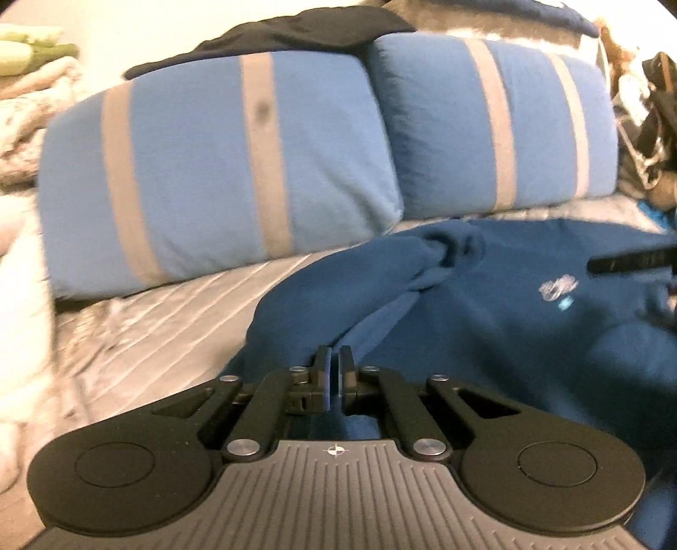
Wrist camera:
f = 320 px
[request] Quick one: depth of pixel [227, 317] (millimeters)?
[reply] 373 millimetres
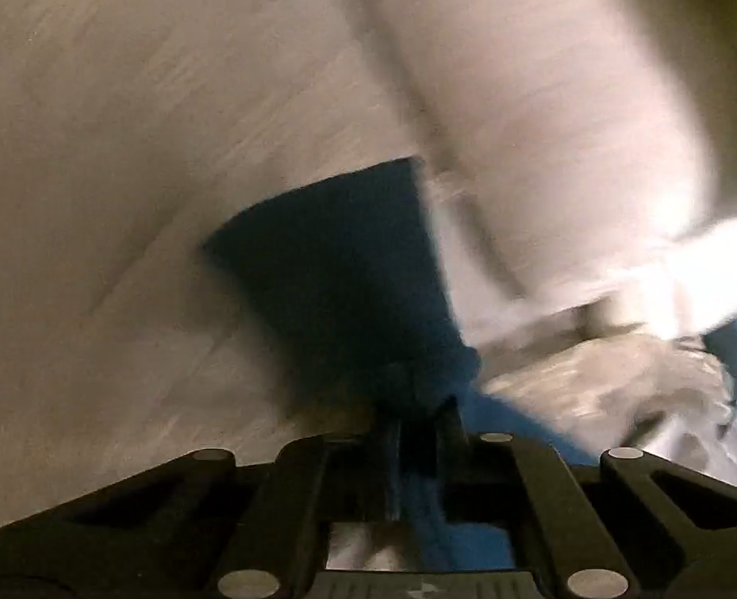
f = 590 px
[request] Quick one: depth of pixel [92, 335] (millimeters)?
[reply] 192 millimetres
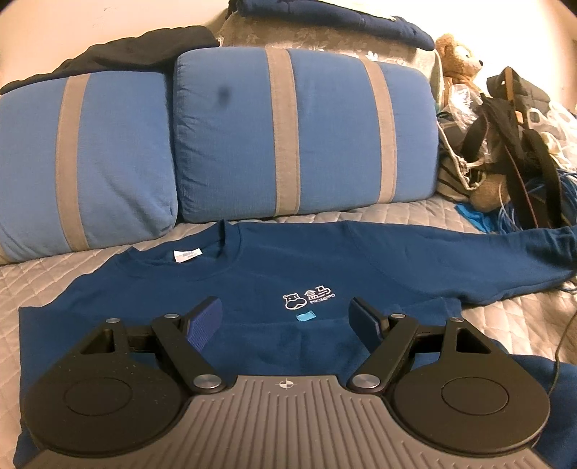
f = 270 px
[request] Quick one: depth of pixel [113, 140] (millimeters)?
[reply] 333 millimetres
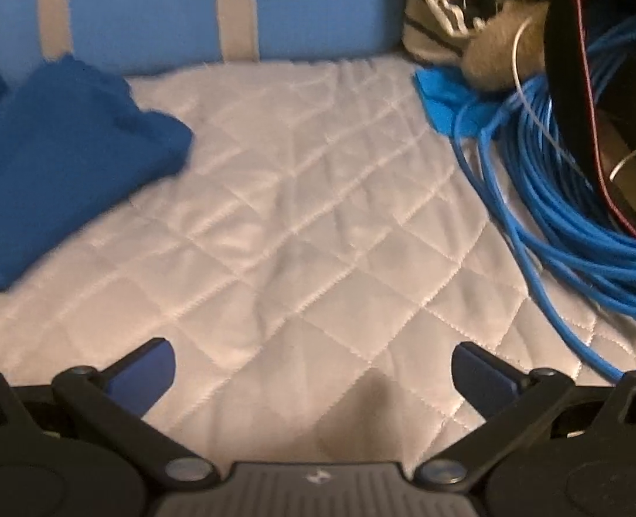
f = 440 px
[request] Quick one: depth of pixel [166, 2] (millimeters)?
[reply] 385 millimetres
